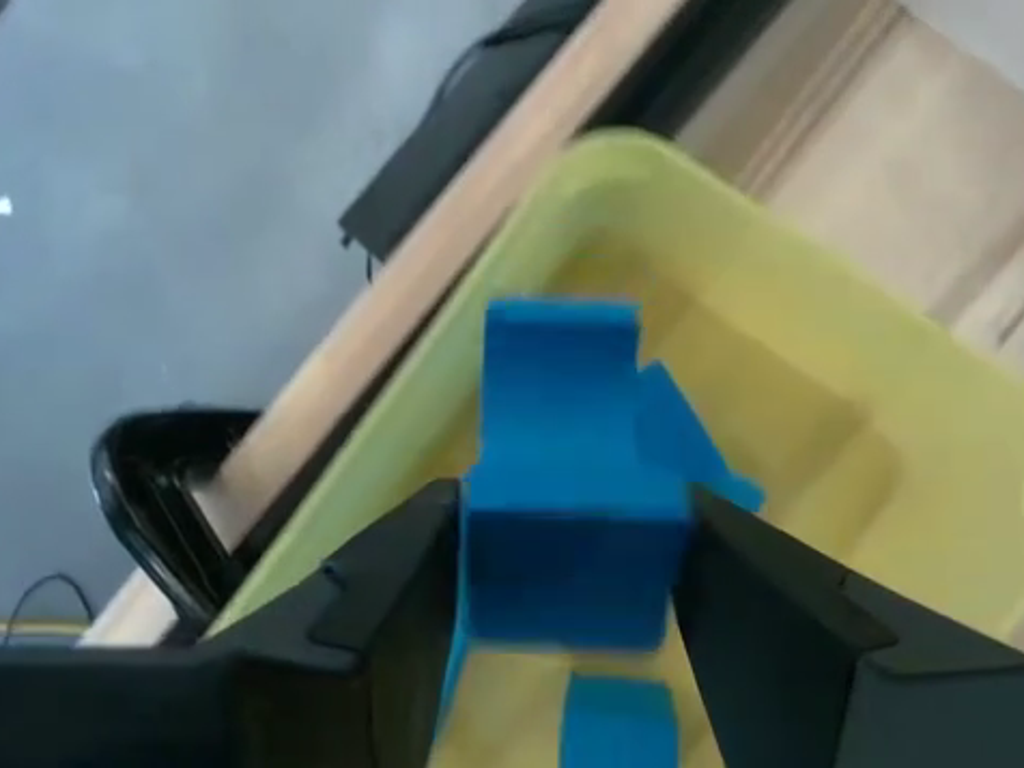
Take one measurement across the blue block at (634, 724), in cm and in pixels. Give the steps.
Actual size ~ 2.8 cm
Edge pixels: (562, 724), (676, 724)
Apparent size = 676 - 562 = 114 px
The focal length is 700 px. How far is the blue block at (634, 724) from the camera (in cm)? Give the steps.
Depth = focal length * actual size / apparent size = 700 * 2.8 / 114 = 17.2 cm
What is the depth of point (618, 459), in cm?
9.7
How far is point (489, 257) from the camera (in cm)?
14.9
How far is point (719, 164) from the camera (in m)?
0.206
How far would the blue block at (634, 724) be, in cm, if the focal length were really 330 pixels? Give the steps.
Depth = focal length * actual size / apparent size = 330 * 2.8 / 114 = 8.1 cm
